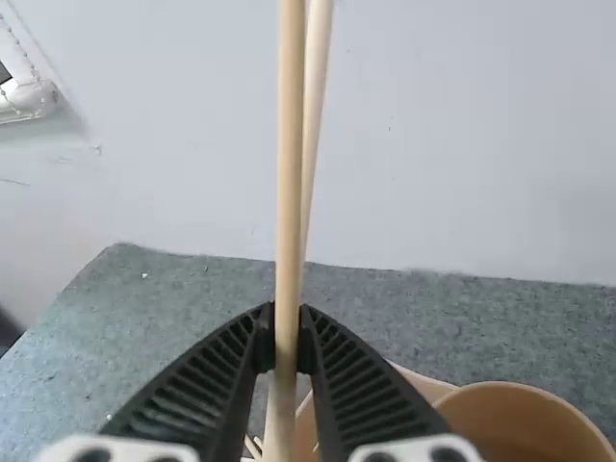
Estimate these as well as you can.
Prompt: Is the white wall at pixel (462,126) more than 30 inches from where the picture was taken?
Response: no

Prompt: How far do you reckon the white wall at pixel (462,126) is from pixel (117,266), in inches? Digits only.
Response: 23.0

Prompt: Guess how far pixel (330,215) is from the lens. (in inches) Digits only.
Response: 20.9

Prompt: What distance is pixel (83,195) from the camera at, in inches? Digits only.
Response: 28.5

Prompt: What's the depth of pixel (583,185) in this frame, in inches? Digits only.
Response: 15.1

